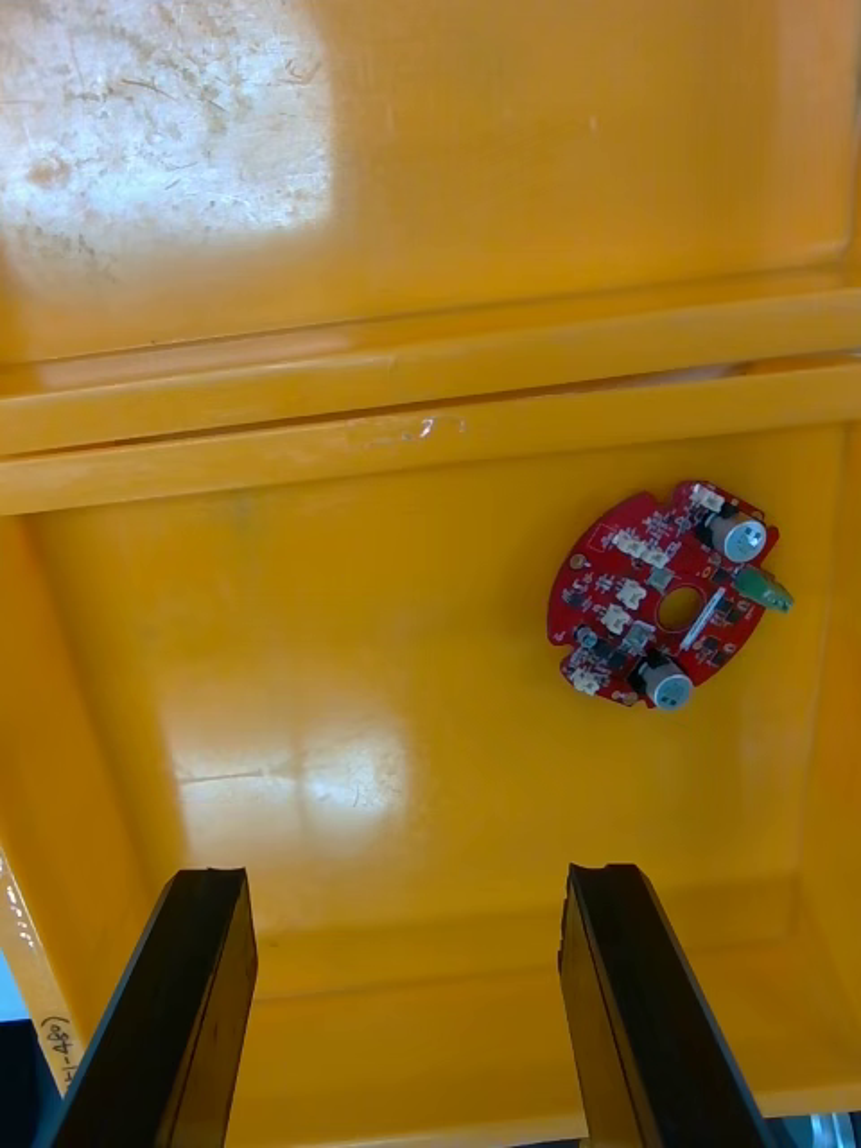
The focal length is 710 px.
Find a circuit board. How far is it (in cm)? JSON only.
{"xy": [614, 596], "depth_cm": 25.9}
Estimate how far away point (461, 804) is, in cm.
30.5
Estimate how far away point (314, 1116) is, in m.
0.30
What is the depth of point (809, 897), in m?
0.32
